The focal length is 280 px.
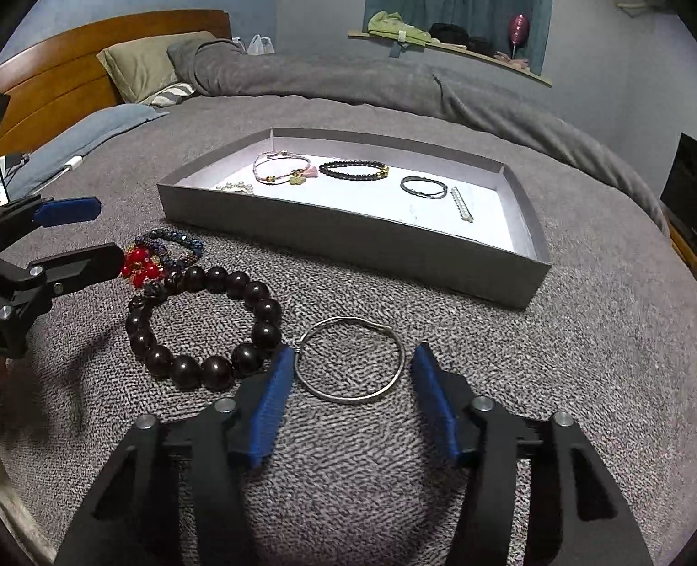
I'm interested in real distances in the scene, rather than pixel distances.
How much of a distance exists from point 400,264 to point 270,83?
87.7 cm

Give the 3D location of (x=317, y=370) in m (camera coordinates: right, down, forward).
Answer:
(-0.014, 0.038, 0.117)

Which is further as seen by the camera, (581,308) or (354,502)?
(581,308)

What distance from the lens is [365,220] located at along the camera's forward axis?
14.6 centimetres

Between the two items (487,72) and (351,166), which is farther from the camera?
(487,72)

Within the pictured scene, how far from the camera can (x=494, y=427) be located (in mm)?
62

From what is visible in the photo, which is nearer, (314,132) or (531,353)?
(531,353)

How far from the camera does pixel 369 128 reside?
0.448m

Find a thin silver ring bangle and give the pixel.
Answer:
(351, 399)

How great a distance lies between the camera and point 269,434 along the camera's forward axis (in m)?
0.076

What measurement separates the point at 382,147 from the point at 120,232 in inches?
11.32

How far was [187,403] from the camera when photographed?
0.314 feet

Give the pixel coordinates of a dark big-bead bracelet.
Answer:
(181, 371)

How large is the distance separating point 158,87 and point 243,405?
1.299m

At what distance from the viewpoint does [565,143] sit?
0.492 metres

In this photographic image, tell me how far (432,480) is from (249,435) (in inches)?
2.72

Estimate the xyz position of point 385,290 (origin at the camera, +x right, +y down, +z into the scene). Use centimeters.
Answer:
(2.0, 0.4, 15.4)

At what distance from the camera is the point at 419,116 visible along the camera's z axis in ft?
1.895

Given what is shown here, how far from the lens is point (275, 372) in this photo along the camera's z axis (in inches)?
3.77
